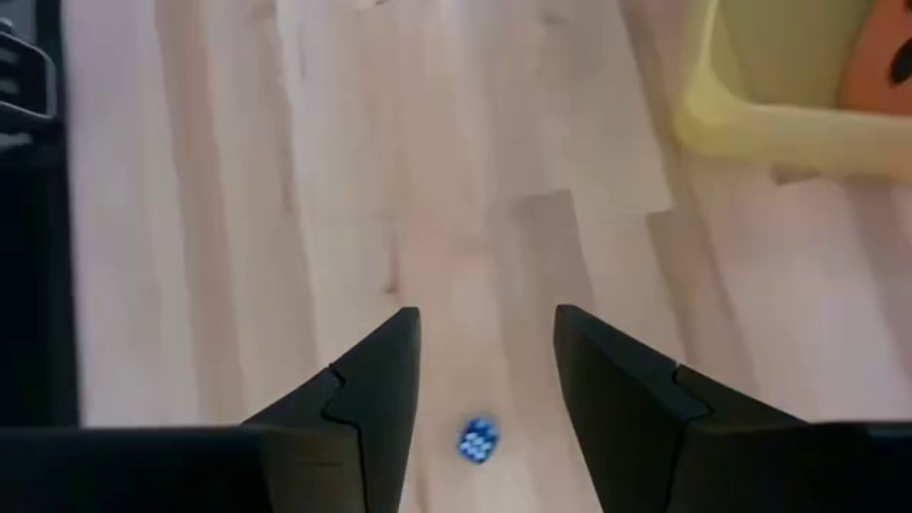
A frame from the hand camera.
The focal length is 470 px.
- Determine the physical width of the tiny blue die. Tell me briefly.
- Somewhere near 1.6cm.
